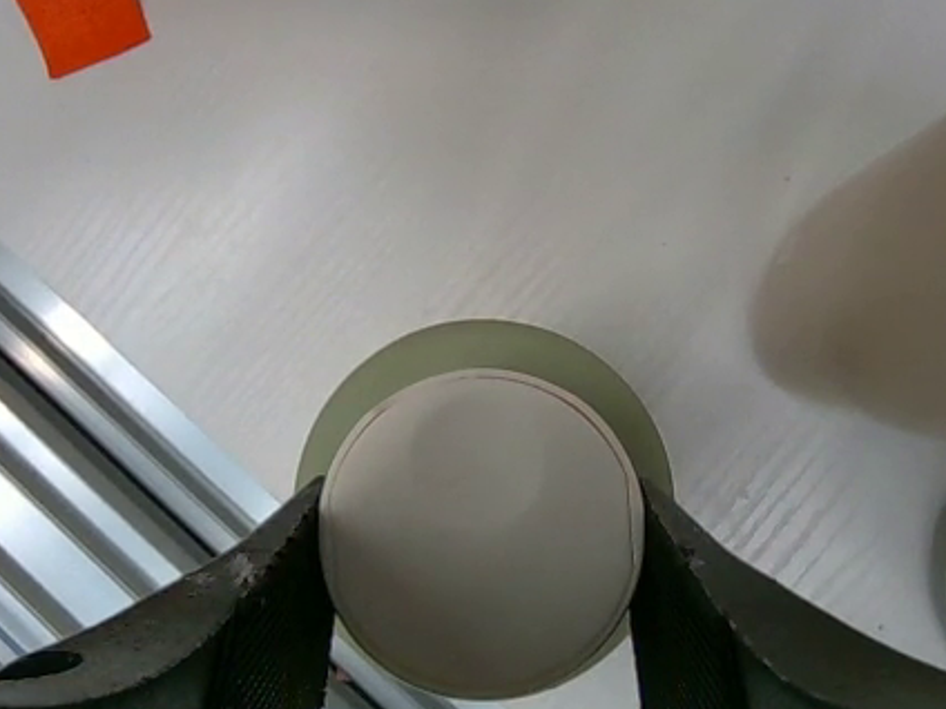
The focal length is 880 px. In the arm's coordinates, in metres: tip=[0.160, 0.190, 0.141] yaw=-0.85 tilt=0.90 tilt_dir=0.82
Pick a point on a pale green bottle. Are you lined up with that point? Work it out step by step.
Pale green bottle: pixel (478, 531)
Going straight down, the gripper lands at: (484, 494)
Offset right in the image ≈ 0.002 m
Offset up in the image ≈ -0.003 m
Image right, in the arm's axes = (cos(yaw), sin(yaw)) = (cos(-0.85), sin(-0.85)) = (0.660, -0.751)
Image up, in the arm's axes = (-sin(yaw), cos(yaw)) = (0.751, 0.660)
Move = offset right · image right + offset up · image up = 0.002 · (0.660, -0.751) + (-0.003) · (0.751, 0.660) = (-0.001, -0.003) m
New position = tip + move = (0.160, 0.190) + (-0.001, -0.003) = (0.159, 0.187) m
Length of the move = √((-0.001)² + (-0.003)²) = 0.003 m
Lined up (within 0.02 m)? 0.003 < 0.02, so yes
